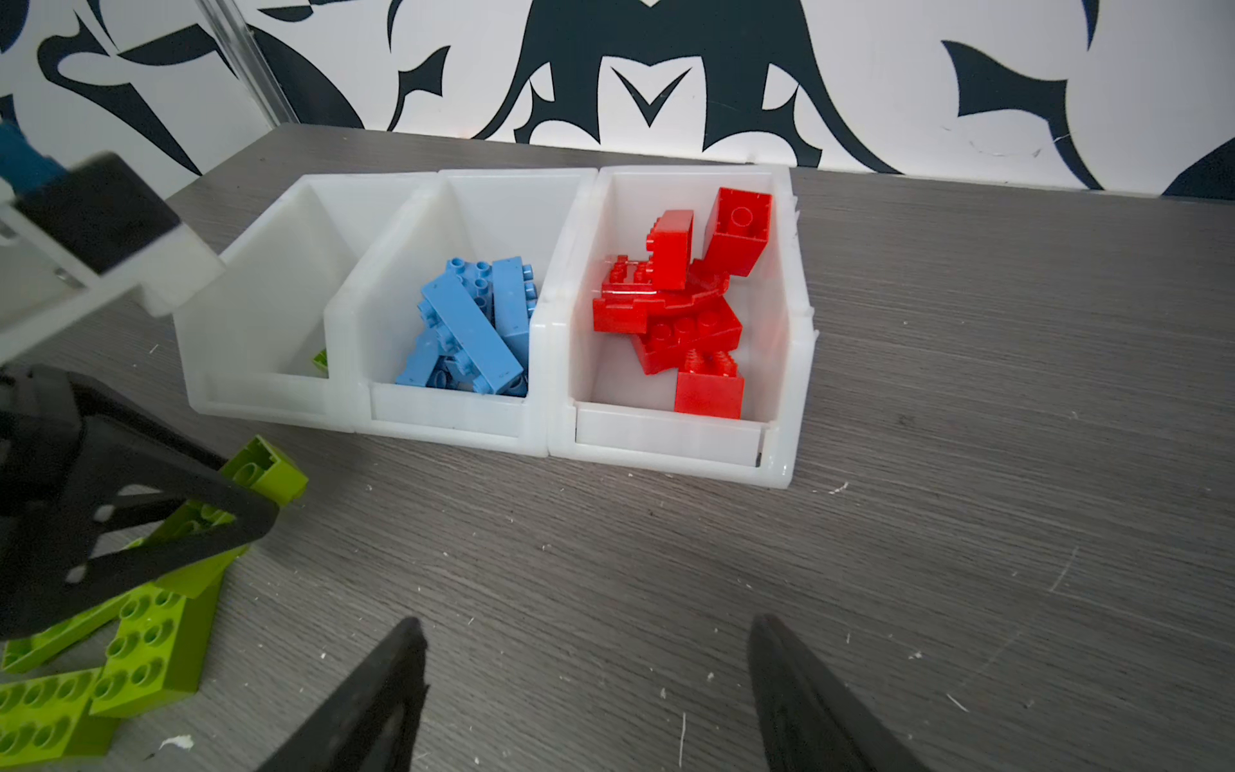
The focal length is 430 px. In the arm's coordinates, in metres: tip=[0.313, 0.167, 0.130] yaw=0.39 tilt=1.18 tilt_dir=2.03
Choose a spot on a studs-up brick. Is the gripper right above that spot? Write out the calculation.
Studs-up brick: at (709, 381)
Spot straight below the gripper: (629, 707)
Gap right in the picture ≈ 0.050 m
Gap up in the picture ≈ 0.114 m
Picture right, in the arm's axes = (cos(yaw), sin(yaw)) = (cos(0.39), sin(0.39)) = (0.925, 0.380)
Picture up, in the arm's axes = (-sin(yaw), cos(yaw)) = (-0.380, 0.925)
Move = gap right × picture right + gap up × picture up = 0.050 × (0.925, 0.380) + 0.114 × (-0.380, 0.925) = (0.003, 0.124) m
Target = tip + move = (0.313, 0.167) + (0.003, 0.124) = (0.316, 0.291) m
Distance to move = √(0.003² + 0.124²) = 0.124 m
Lined up (within 0.02 m)? 0.124 ≥ 0.02, so no
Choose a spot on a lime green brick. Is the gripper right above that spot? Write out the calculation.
Lime green brick: at (156, 650)
Spot straight below the gripper: (629, 707)
Gap right in the picture ≈ -0.220 m
Gap up in the picture ≈ 0.023 m
Picture right, in the arm's axes = (cos(yaw), sin(yaw)) = (cos(0.39), sin(0.39)) = (0.925, 0.380)
Picture up, in the arm's axes = (-sin(yaw), cos(yaw)) = (-0.380, 0.925)
Move = gap right × picture right + gap up × picture up = -0.220 × (0.925, 0.380) + 0.023 × (-0.380, 0.925) = (-0.212, -0.062) m
Target = tip + move = (0.313, 0.167) + (-0.212, -0.062) = (0.101, 0.105) m
Distance to move = √((-0.212)² + (-0.062)²) = 0.221 m
Lined up (within 0.02 m)? 0.221 ≥ 0.02, so no
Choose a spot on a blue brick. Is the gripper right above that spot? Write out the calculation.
Blue brick: at (469, 341)
Spot straight below the gripper: (629, 707)
Gap right in the picture ≈ -0.073 m
Gap up in the picture ≈ 0.150 m
Picture right, in the arm's axes = (cos(yaw), sin(yaw)) = (cos(0.39), sin(0.39)) = (0.925, 0.380)
Picture up, in the arm's axes = (-sin(yaw), cos(yaw)) = (-0.380, 0.925)
Move = gap right × picture right + gap up × picture up = -0.073 × (0.925, 0.380) + 0.150 × (-0.380, 0.925) = (-0.125, 0.111) m
Target = tip + move = (0.313, 0.167) + (-0.125, 0.111) = (0.188, 0.278) m
Distance to move = √((-0.125)² + 0.111²) = 0.167 m
Lined up (within 0.02 m)? 0.167 ≥ 0.02, so no
